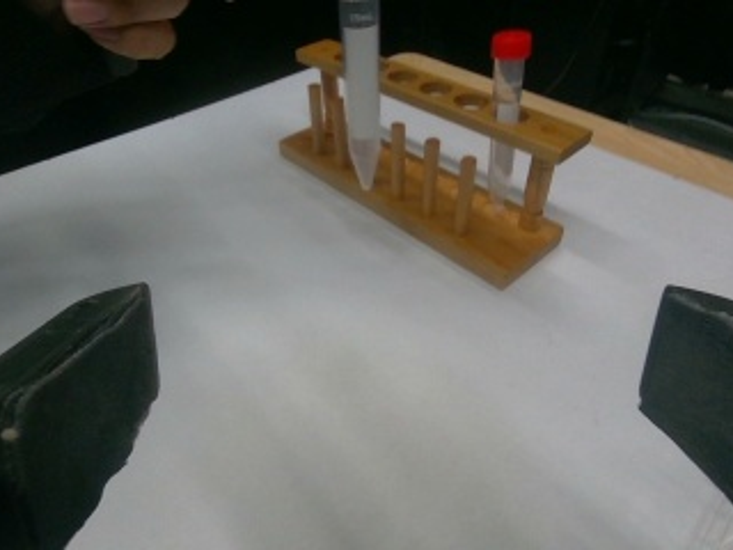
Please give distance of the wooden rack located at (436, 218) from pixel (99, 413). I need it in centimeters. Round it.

About 30 cm

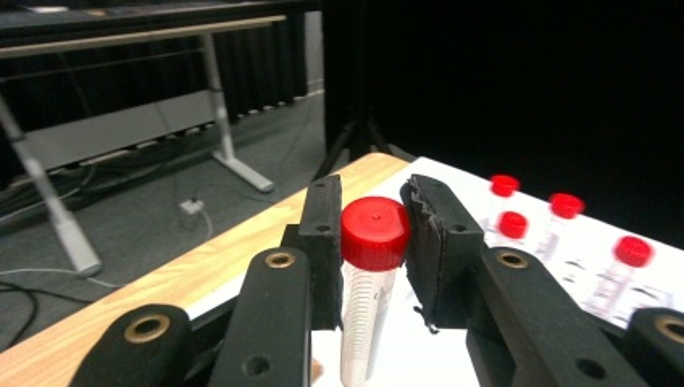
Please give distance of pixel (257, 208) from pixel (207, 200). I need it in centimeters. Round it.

About 24 cm

